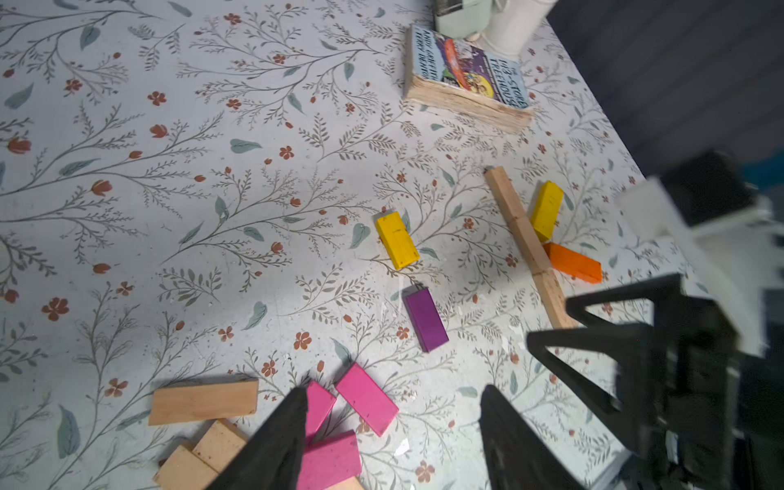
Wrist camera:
For a person facing the camera, which one is on their left, the orange block located at (567, 261) or the purple block located at (423, 312)?
the orange block
Pulling a string tight with the magenta block located at (366, 397) as the anchor and the orange block located at (567, 261) as the far end, which way does it stretch in the image, left or right?
right
If the image is read out row by row starting from the top, is the purple block located at (423, 312) reached after the magenta block located at (366, 397)?
no
